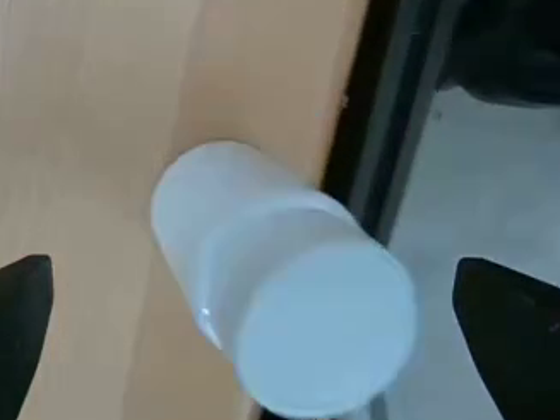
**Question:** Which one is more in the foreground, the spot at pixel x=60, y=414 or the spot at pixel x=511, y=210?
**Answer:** spot at pixel x=60, y=414

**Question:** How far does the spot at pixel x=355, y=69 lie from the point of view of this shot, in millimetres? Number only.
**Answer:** 164

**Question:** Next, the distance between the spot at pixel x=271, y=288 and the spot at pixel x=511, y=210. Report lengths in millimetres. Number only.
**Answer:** 1190

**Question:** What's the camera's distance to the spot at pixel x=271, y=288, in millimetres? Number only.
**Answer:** 91

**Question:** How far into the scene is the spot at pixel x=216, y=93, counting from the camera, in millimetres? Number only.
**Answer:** 149

